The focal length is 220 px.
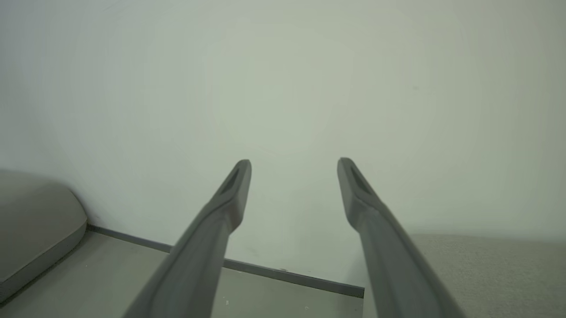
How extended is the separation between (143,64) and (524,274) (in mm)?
762

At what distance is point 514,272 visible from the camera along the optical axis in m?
0.277

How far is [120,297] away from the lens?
0.684 meters

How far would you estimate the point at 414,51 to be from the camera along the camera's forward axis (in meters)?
0.294

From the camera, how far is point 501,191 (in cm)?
33.9

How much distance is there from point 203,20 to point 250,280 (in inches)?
28.11

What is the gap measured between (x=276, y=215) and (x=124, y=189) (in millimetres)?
581

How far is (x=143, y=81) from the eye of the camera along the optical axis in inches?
20.14

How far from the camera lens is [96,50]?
51.3 centimetres

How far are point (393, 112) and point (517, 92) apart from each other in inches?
5.94

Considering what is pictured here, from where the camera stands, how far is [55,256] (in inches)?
31.08

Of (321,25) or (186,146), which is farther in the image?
(186,146)

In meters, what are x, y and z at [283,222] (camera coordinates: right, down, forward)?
(-0.001, 0.169, 0.569)

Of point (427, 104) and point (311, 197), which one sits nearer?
point (427, 104)

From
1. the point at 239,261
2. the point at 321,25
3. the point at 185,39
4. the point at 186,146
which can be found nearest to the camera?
the point at 321,25

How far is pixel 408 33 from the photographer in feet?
0.940

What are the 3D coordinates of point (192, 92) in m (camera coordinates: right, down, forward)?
(-0.198, -0.141, 0.475)

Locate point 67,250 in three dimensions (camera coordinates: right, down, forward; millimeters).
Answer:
(-874, 377, 840)

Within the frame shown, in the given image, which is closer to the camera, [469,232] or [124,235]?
[469,232]

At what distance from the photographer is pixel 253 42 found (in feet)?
1.211

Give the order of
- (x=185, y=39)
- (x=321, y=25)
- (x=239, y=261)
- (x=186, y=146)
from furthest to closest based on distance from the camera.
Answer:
1. (x=239, y=261)
2. (x=186, y=146)
3. (x=185, y=39)
4. (x=321, y=25)

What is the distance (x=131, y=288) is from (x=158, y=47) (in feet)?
2.486

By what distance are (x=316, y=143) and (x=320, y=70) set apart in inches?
5.26
